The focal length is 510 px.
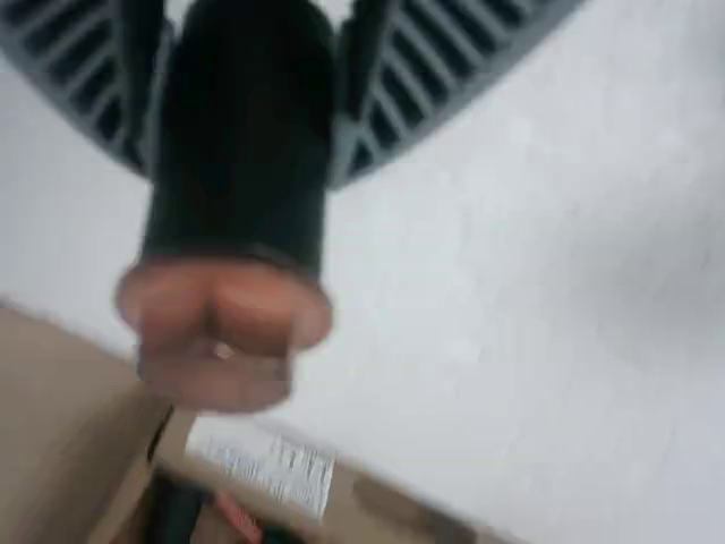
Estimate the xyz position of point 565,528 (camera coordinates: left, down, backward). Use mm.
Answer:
(-102, 128, -250)

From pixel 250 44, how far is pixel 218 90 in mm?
14

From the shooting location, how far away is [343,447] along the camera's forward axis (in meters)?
0.279

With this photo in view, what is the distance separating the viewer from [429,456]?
27.3 cm

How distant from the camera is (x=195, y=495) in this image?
27.2 centimetres

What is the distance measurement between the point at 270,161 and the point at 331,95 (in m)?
0.027

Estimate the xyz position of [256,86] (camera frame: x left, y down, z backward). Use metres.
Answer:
(0.021, -0.038, -0.110)

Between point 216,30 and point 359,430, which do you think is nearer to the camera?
point 216,30

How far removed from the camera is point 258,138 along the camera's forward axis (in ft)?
0.346

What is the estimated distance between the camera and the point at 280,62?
11.4 cm

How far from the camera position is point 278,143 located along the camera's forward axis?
0.107 meters

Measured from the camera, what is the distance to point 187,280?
0.313 feet

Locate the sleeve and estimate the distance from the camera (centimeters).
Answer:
[238, 194], 9.9 centimeters

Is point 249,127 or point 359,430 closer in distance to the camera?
point 249,127

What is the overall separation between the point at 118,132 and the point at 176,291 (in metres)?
0.048

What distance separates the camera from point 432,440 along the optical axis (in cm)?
27.7
